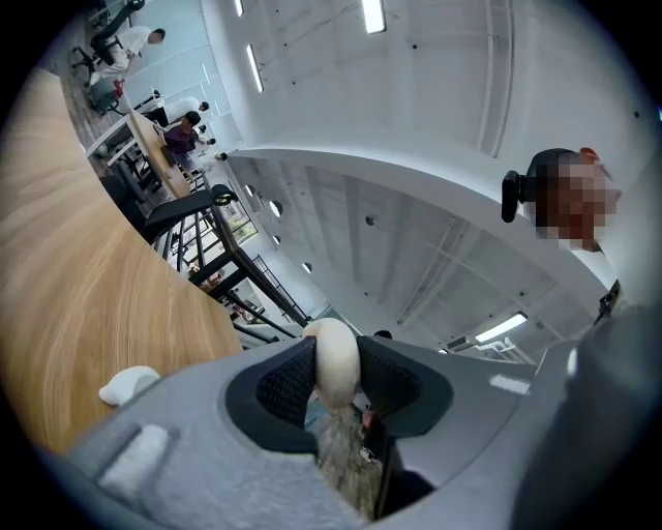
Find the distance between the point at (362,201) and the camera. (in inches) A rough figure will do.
137 inches
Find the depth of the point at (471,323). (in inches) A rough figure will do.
109 inches
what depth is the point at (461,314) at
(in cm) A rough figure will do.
290 centimetres
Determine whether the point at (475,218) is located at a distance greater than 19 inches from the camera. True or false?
True
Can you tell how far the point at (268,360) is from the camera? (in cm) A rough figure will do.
6 centimetres
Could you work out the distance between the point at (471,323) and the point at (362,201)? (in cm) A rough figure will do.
384 centimetres
